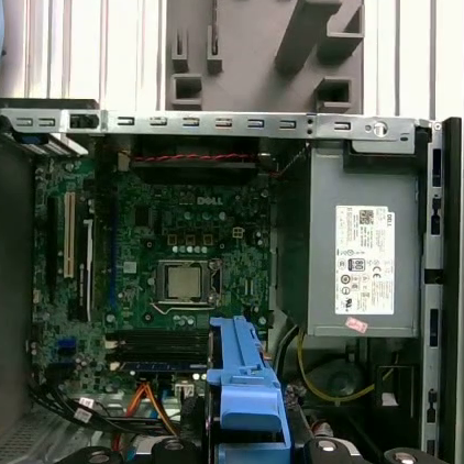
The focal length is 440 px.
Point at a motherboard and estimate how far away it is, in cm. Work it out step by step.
Pixel: (141, 261)
Edge pixels: (34, 272), (269, 280)
Size in the image = sqrt((269 - 34)^2 + (280 - 272)^2) = 235 px
Real size ≈ 24.2 cm
Distance = focal length * real size / size in the image = 440 * 24.2 / 235 = 45.3 cm
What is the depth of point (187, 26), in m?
0.455
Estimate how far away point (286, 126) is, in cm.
29.6
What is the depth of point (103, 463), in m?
0.101
